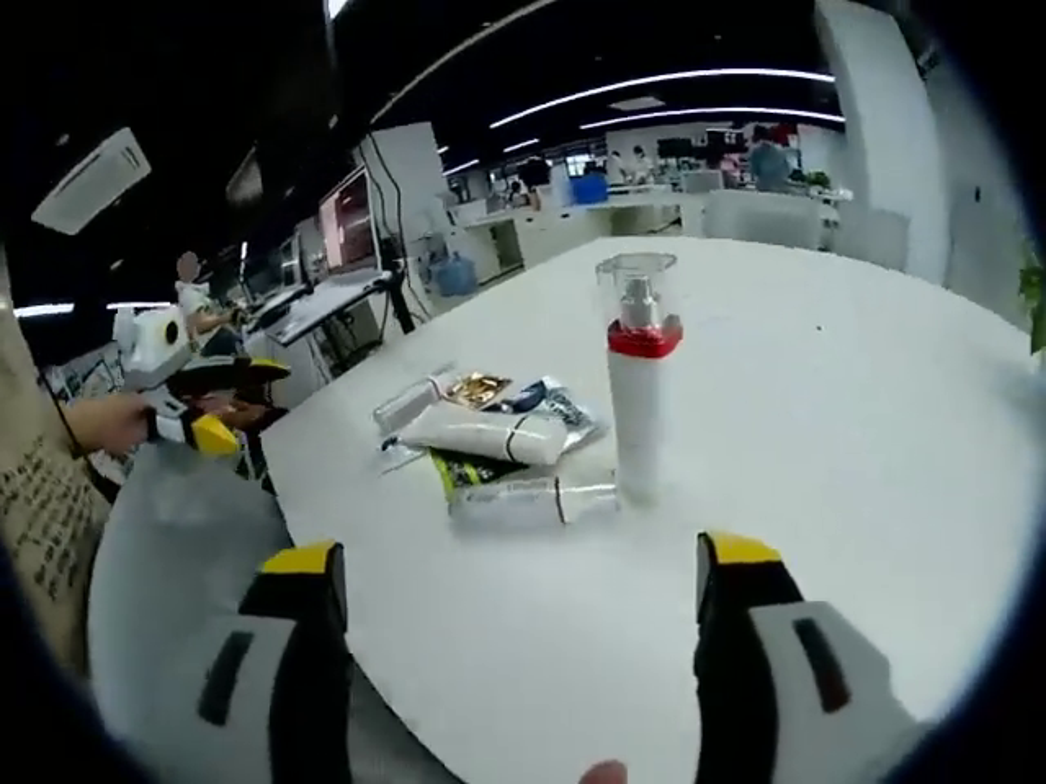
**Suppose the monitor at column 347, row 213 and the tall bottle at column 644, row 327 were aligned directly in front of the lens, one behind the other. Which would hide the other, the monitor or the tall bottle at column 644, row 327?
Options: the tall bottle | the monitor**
the tall bottle

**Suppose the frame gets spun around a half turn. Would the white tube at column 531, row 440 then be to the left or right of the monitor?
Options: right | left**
left

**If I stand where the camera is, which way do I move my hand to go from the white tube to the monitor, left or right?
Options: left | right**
left

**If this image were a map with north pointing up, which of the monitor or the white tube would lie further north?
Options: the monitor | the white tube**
the monitor

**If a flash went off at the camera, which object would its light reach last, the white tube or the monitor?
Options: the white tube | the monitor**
the monitor

